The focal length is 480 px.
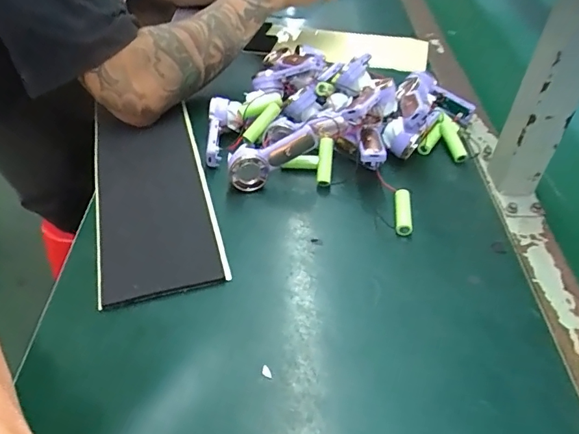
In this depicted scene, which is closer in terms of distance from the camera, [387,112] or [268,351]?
[268,351]

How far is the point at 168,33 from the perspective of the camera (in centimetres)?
52.2

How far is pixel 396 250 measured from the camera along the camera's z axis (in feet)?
1.42

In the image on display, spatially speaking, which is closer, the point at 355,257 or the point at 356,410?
the point at 356,410

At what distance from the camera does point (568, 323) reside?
380 millimetres

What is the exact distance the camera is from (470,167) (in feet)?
1.71

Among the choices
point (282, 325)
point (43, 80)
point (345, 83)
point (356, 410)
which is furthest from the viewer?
point (345, 83)

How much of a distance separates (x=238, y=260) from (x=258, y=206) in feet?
0.24

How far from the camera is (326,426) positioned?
31.9 centimetres

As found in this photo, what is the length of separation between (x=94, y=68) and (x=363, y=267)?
337 millimetres

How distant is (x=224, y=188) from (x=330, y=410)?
0.24 meters

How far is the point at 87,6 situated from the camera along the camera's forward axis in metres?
0.48

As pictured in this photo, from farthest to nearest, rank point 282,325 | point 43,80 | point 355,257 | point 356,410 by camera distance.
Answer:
1. point 43,80
2. point 355,257
3. point 282,325
4. point 356,410

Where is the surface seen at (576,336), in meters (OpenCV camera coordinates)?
(0.223, 0.092, 0.371)

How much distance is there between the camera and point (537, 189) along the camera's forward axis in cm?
48.2

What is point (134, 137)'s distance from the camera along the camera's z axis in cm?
53.8

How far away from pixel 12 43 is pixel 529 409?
0.56m

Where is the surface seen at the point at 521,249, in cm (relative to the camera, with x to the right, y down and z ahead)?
(21.2, 3.0, 43.6)

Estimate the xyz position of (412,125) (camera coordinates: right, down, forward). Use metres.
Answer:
(0.125, -0.093, 0.486)

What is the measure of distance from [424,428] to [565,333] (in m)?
0.14

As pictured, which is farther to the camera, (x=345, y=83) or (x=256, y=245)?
(x=345, y=83)

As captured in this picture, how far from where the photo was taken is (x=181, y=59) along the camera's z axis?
0.53 m

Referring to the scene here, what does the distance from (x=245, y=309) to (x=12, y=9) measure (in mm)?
361
